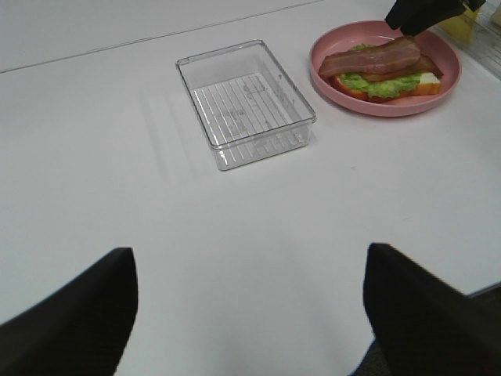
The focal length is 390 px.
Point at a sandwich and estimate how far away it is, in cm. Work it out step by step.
Position in the image: (390, 70)
Opposite edges: (323, 79), (433, 63)
Size in pixels = sqrt((433 - 323)**2 + (79 - 63)**2) = 111 px
Real size ~ 15.3 cm
Distance = focal length * real size / size in pixels = 390 * 15.3 / 111 = 53.8 cm
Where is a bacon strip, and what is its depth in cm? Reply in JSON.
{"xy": [401, 52], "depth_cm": 53.3}
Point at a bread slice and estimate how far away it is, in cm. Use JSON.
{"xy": [428, 86], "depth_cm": 52.5}
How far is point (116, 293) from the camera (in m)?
0.102
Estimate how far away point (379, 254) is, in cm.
10.9
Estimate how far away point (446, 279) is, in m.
0.371
